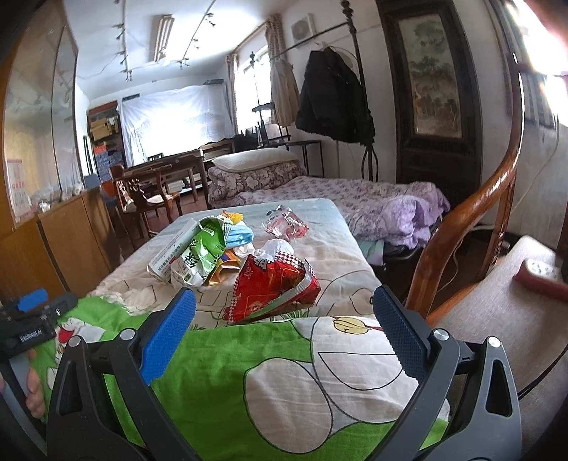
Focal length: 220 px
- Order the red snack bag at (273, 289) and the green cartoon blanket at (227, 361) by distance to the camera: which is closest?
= green cartoon blanket
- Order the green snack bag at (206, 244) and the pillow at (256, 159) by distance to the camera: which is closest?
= green snack bag
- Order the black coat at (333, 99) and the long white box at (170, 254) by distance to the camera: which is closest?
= long white box
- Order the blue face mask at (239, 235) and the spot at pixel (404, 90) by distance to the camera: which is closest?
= blue face mask at (239, 235)
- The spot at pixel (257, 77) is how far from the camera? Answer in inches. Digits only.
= 95.0
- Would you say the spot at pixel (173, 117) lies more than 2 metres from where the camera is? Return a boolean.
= true
